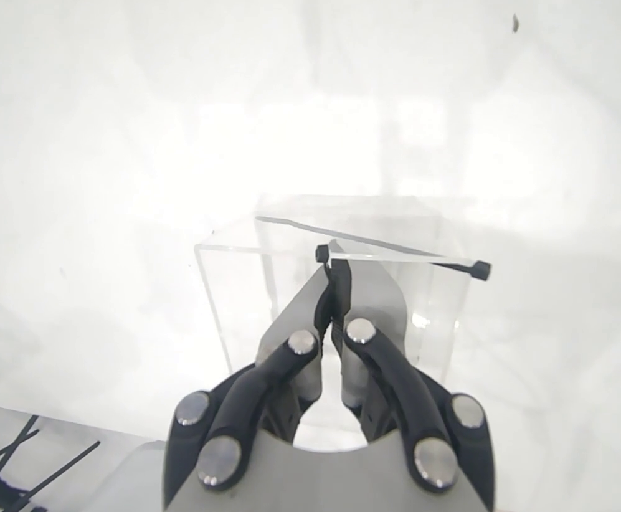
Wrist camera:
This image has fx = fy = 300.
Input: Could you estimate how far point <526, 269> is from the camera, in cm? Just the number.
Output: 10.9
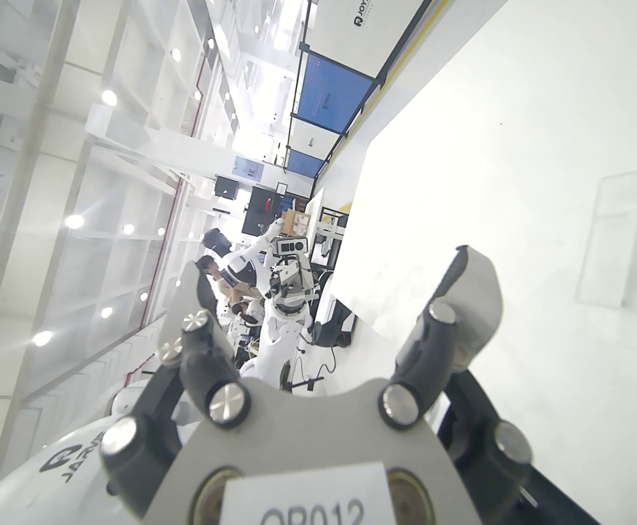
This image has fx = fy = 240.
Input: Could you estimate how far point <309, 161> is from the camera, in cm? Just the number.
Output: 532.3
